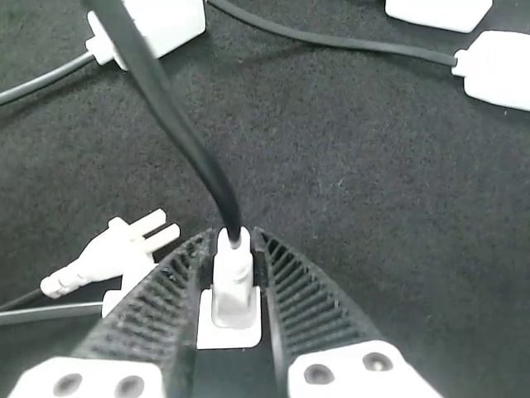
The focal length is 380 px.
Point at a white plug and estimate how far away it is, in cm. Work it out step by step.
Location: (493, 66)
Edge pixels: (491, 31), (491, 102)
Span in pixels = 102 - 31 = 71 px
Physical span: about 3.4 cm
Distance = focal length * physical span / span in pixels = 380 * 3.4 / 71 = 18.2 cm
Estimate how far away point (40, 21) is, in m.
0.190
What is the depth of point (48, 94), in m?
0.176
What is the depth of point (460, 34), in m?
0.198
